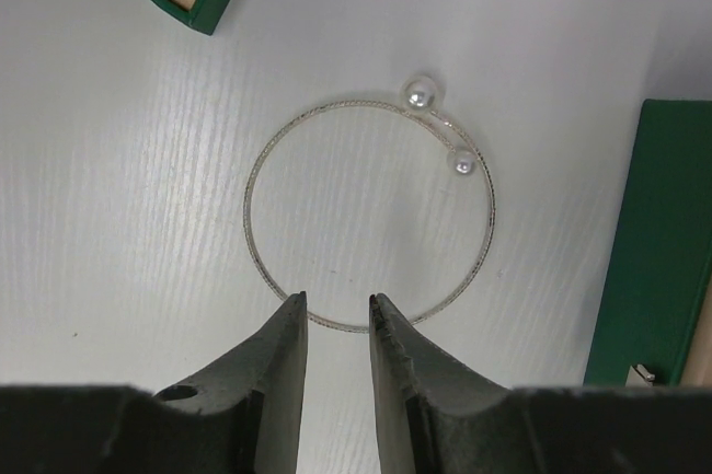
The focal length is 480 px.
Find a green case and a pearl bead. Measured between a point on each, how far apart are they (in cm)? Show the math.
Green case: pixel (693, 133), depth: about 15.9 cm
Pearl bead: pixel (420, 91), depth: about 18.7 cm
Offset in the image plane: about 9.2 cm
Depth offset = 18.7 - 15.9 = 2.8 cm
Distance = sqrt(offset in the image plane^2 + depth offset^2) = sqrt(9.2^2 + 2.8^2) = 9.6 cm
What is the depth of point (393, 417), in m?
0.081
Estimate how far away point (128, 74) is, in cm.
20.1
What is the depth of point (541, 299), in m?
0.221
